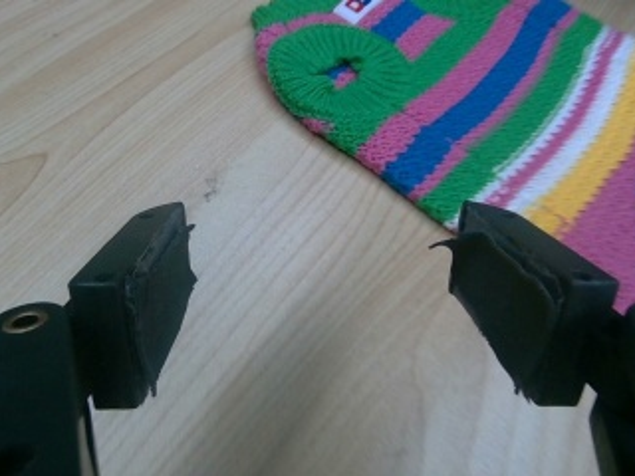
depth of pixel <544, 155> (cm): 18.6
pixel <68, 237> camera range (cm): 14.9
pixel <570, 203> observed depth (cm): 17.5
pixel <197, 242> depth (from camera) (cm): 15.4
